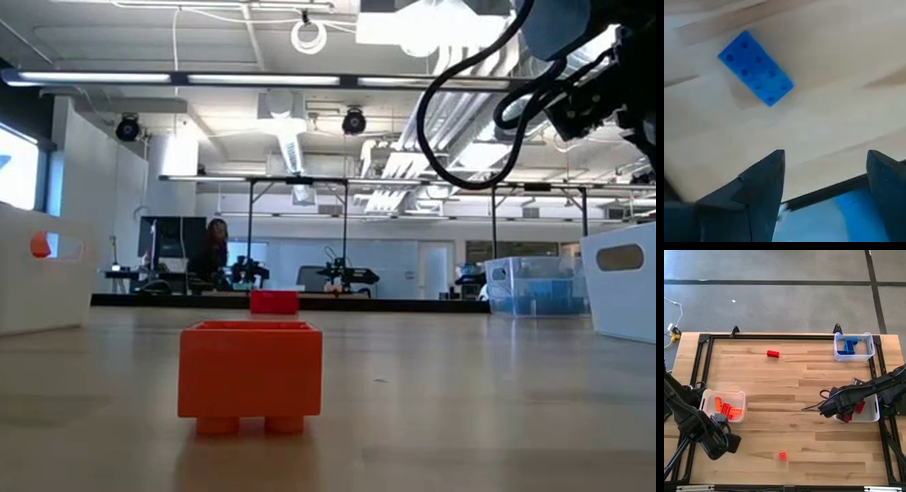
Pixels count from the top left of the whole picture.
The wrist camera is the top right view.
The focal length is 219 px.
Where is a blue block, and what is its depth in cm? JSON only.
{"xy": [756, 59], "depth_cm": 18.3}
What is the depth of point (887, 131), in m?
0.267
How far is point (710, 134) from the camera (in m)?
0.227
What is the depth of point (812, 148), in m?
0.258
